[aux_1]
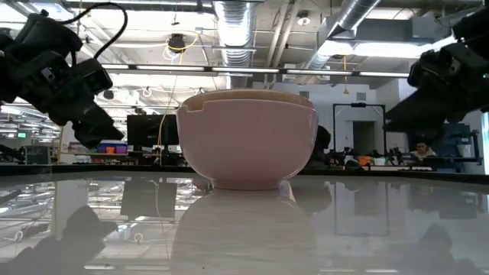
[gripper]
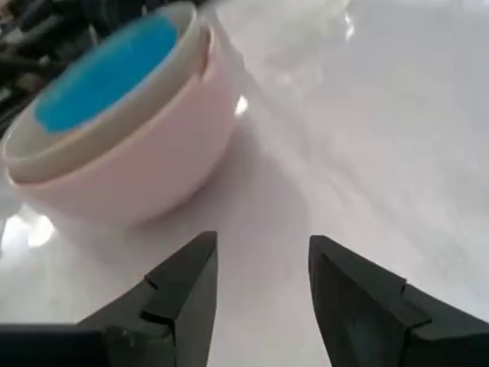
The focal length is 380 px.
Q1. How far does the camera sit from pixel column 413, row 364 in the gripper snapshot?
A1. It's roughly 5.5cm from the lens.

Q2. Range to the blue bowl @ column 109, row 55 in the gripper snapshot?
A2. The camera is 33.9cm from the blue bowl @ column 109, row 55 in the gripper snapshot.

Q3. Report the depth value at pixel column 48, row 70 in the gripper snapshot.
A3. 64.7cm, roughly.

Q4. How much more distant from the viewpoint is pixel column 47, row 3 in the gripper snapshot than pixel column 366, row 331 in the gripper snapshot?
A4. Depth difference is 39.4cm.

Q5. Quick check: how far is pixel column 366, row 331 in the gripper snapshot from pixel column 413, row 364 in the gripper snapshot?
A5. I get 1.4cm.

